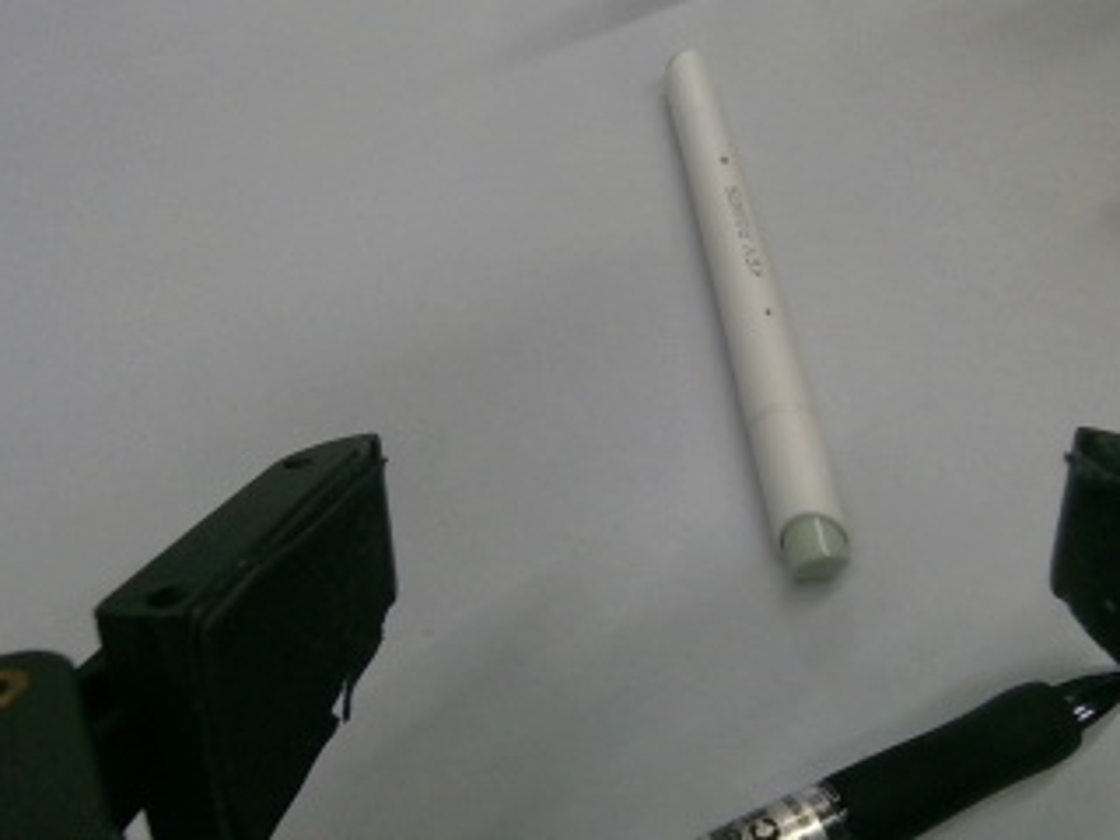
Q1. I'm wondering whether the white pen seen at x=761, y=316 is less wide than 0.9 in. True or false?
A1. True

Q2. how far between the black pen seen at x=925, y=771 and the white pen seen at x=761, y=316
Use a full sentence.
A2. The black pen seen at x=925, y=771 and the white pen seen at x=761, y=316 are 3.3 in apart.

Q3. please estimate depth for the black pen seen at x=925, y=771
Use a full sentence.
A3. By my estimate, the black pen seen at x=925, y=771 is 4.2 in from the camera.

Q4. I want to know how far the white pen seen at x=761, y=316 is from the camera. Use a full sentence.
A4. The white pen seen at x=761, y=316 sits 5.9 in from the camera.

